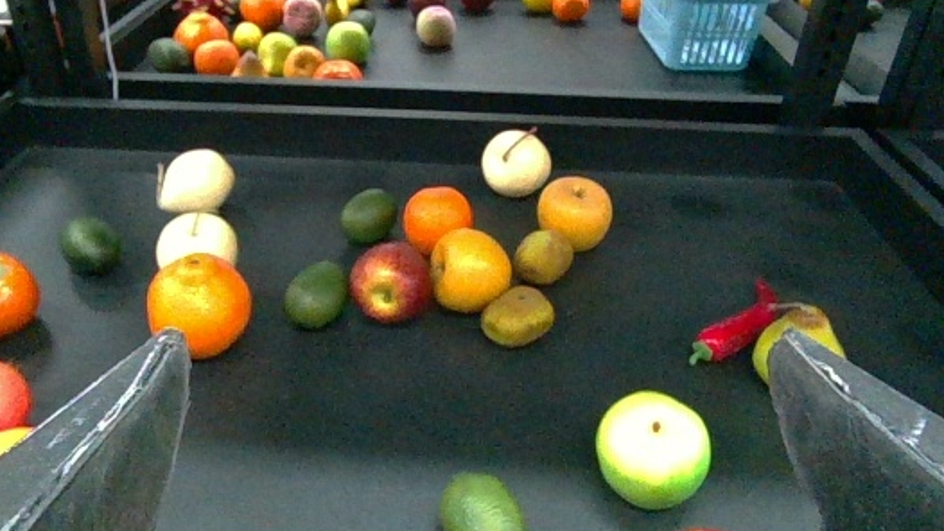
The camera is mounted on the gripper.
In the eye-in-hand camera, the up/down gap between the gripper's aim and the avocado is fifteen inches down.
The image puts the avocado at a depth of nineteen inches.
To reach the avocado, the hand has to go right.
